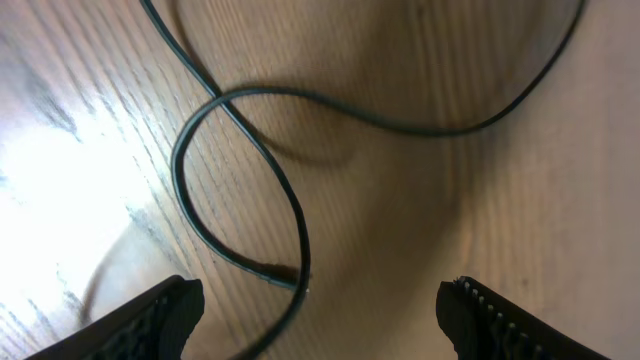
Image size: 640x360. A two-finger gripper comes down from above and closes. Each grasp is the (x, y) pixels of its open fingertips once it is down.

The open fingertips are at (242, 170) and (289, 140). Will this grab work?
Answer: Yes

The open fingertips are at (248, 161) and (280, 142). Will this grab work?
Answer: Yes

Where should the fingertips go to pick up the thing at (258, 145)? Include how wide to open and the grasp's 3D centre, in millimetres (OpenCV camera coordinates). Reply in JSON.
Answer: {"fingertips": [[224, 171], [298, 129]], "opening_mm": 50, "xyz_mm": [-36, -18, 191]}

